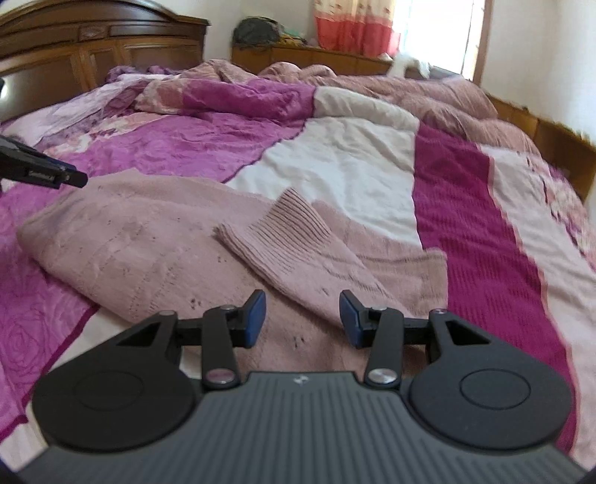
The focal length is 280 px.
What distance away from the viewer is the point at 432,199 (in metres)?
0.431

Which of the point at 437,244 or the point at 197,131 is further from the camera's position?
the point at 197,131

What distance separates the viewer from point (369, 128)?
1.944 feet

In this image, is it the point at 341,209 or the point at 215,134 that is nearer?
the point at 341,209

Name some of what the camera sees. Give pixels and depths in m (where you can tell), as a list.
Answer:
- dusty pink knitted sweater (149, 246): 0.218 m
- dark wooden headboard (93, 48)

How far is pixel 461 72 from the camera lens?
2.041 m

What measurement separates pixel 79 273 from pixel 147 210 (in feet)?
0.360

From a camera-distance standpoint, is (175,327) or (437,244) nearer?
(175,327)

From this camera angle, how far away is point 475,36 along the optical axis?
69.52 inches

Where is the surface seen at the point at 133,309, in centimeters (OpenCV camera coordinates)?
(-12.4, 5.8, 17.0)

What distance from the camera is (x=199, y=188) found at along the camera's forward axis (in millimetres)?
345

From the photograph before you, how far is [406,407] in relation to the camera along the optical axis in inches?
1.83

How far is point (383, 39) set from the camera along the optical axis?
1.908 m

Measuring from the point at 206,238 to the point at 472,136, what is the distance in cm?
78.6

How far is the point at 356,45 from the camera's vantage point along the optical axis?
2034 millimetres

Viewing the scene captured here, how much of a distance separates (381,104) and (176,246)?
0.627 m

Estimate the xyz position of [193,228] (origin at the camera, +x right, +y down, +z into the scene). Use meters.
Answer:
(-0.104, -0.002, 0.252)

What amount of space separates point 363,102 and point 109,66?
1.256m
